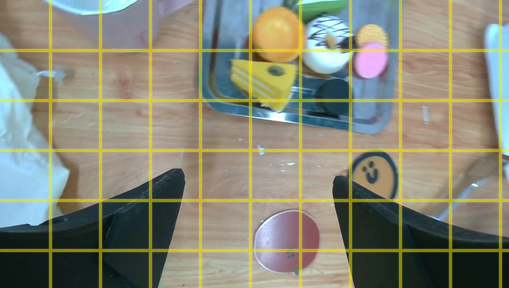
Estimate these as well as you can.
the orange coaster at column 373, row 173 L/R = Right.
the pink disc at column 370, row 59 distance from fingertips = 10.6 inches.
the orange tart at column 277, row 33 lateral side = Right.
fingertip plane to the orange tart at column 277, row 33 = 8.0 inches.
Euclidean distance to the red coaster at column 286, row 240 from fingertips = 8.0 inches.
